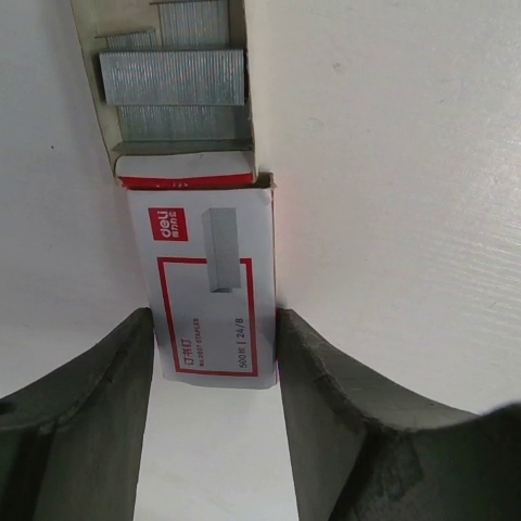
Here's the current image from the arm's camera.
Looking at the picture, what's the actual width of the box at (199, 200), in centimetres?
Looks like 3.6 cm.
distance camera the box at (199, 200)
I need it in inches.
Depth: 4.6 in.
